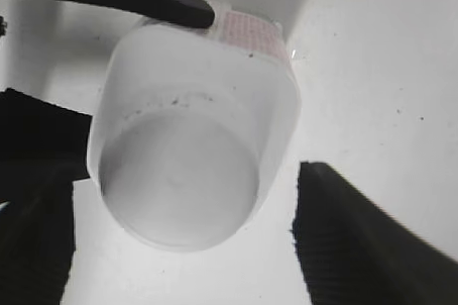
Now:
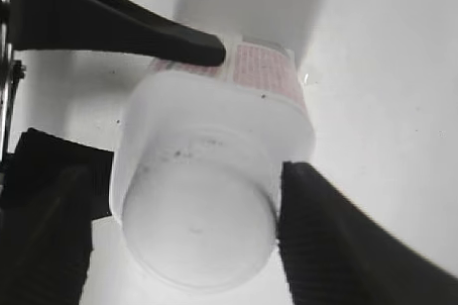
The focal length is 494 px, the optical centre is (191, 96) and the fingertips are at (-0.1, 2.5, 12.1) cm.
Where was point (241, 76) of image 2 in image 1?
[229, 38]
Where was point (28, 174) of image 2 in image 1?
[3, 132]
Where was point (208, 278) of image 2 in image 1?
[188, 236]
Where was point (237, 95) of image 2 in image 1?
[224, 52]
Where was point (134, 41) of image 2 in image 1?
out of view
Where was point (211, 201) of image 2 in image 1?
[193, 156]
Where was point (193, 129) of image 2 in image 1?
[176, 84]
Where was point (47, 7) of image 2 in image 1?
out of view
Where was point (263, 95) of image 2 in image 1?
[251, 54]
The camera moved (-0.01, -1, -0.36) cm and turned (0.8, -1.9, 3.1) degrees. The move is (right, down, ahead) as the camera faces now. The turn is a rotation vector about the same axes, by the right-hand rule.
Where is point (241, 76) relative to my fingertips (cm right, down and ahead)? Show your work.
In image 1: (229, 38)
Lens distortion: small
With the camera's turn undone = (229, 38) rotated by (-0.8, 1.9, -3.1) degrees = (242, 42)
Parallax in y = 42 - 76 = -34 px
Pixels from centre = 42 - 96 = -54 px
Depth = (focal length * move down - pixels from centre * move ahead) / parallax = (494 * (-1) - (-54) * (-0.36)) / (-34) = (-494 - 19.44) / (-34) = -513.44 / (-34) = 15.1 cm
Right of the camera = (x - centre x) * depth / focal length = (241 - 191) * 15.1 / 494 = 1.5 cm
Down from the camera = (y - centre y) * depth / focal length = (76 - 96) * 15.1 / 494 = -0.6 cm
From the fingertips = (right, down, depth) - fingertips = (1.5, -0.6, 15.1) - (-0.1, 2.5, 12.1) = (1.6, -3.1, 3.0) cm
If I closed now, would that point be between the fingertips? no
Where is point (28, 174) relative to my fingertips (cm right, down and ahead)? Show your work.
In image 1: (3, 132)
Lens distortion: small
With the camera's turn undone = (3, 132) rotated by (-0.8, 1.9, -3.1) degrees = (24, 148)
Parallax in y = 148 - 174 = -26 px
Pixels from centre = 148 - 96 = 52 px
Depth = (focal length * move down - pixels from centre * move ahead) / parallax = (494 * (-1) - 52 * (-0.36)) / (-26) = (-494 - (-18.72)) / (-26) = -475.28 / (-26) = 18.3 cm
Right of the camera = (x - centre x) * depth / focal length = (28 - 191) * 18.3 / 494 = -6.0 cm
Down from the camera = (y - centre y) * depth / focal length = (174 - 96) * 18.3 / 494 = 2.9 cm
From the fingertips = (right, down, depth) - fingertips = (-6.0, 2.9, 18.3) - (-0.1, 2.5, 12.1) = (-5.9, 0.4, 6.2) cm
If I closed now, would that point be between the fingertips? no
